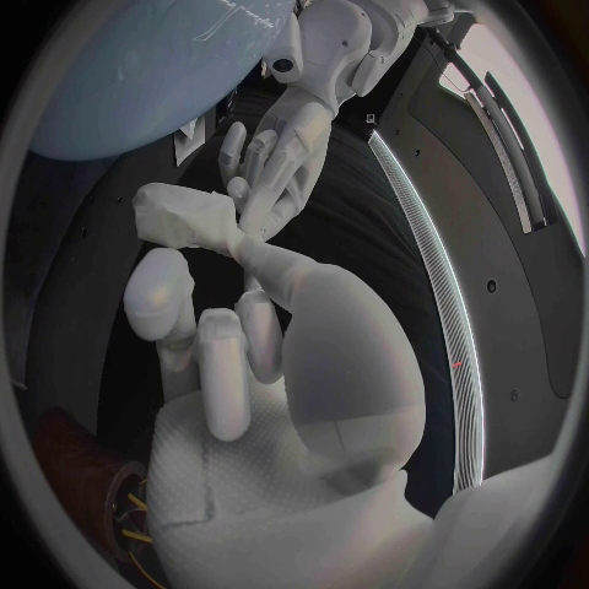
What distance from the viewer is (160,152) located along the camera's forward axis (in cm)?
18.4

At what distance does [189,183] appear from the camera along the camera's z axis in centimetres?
64.8
